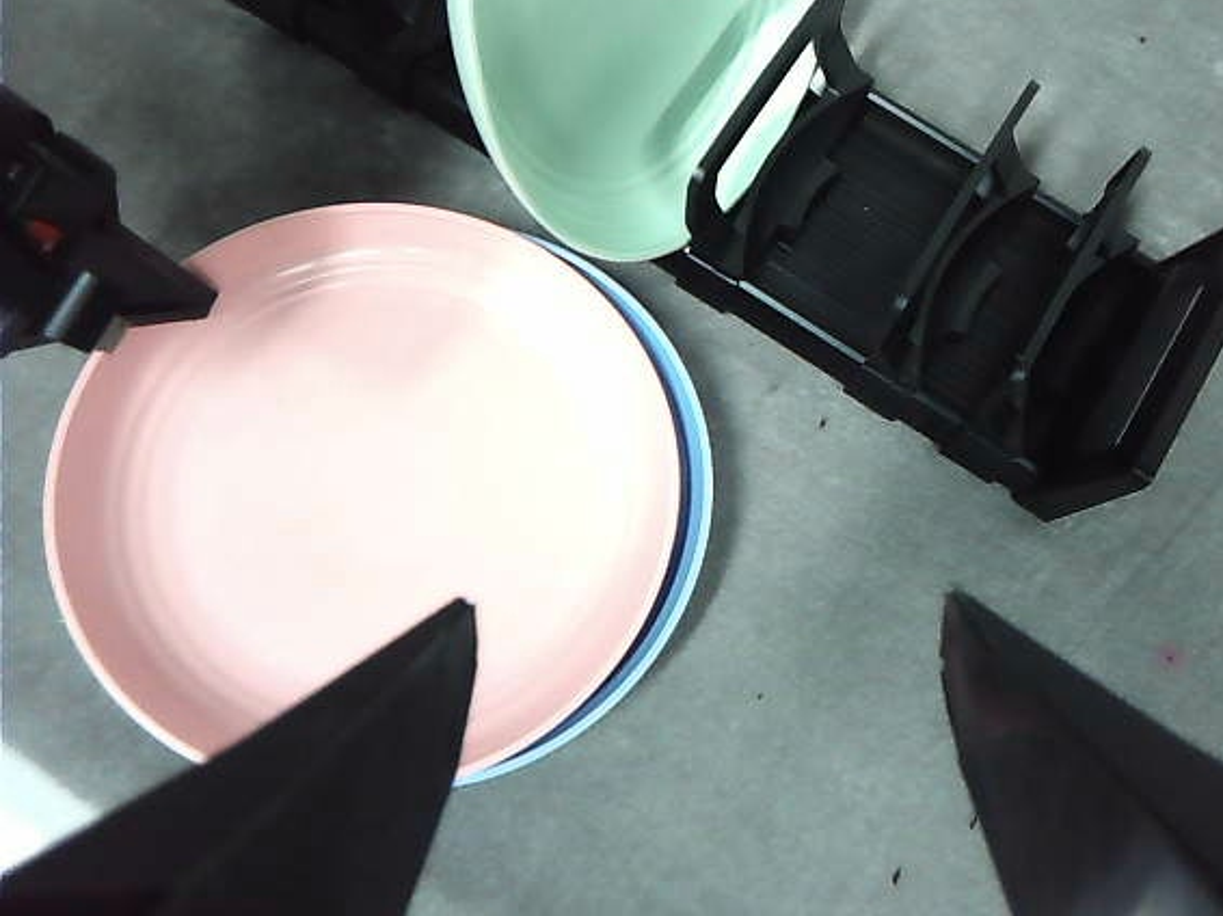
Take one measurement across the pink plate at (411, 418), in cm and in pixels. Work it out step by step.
Physical size: about 20.9 cm
Opposite edges: (47, 467), (679, 503)
Size in the image = sqrt((679 - 47)^2 + (503 - 467)^2) = 633 px
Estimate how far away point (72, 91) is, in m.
0.39
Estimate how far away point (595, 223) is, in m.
0.34
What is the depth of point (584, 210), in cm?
33.7
